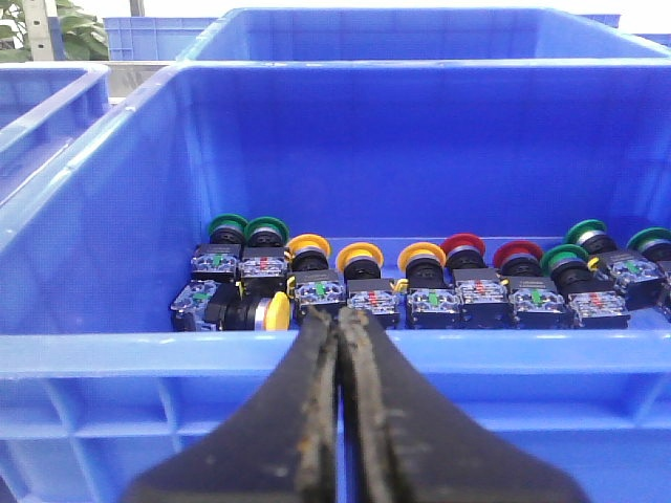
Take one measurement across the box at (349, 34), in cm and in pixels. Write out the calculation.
True span ≈ 41.9 cm
Edges: (201, 34), (620, 34)
Span in pixels = 620 - 201 = 419 px
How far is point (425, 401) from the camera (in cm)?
7.5
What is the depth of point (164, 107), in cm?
35.3
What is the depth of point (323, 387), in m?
0.082
